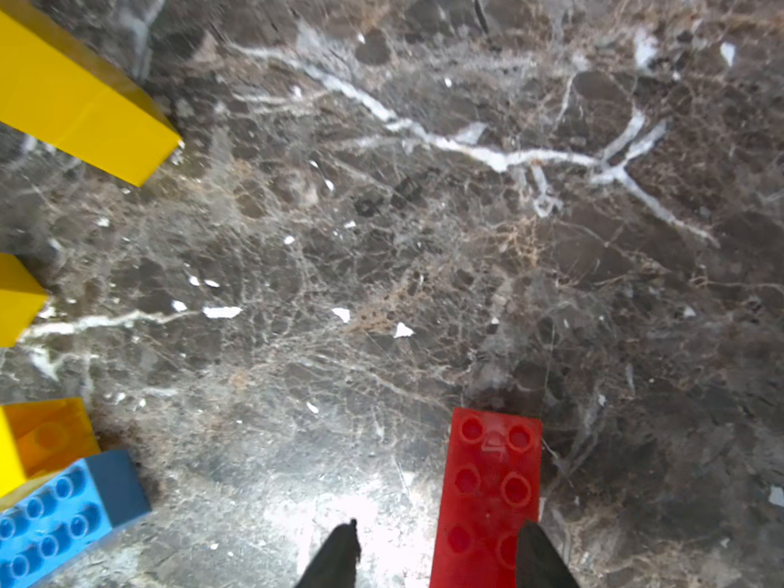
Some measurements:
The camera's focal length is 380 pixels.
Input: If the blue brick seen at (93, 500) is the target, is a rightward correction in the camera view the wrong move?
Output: Yes.
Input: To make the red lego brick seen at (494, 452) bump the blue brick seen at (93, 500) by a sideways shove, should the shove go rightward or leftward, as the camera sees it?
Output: Leftward.
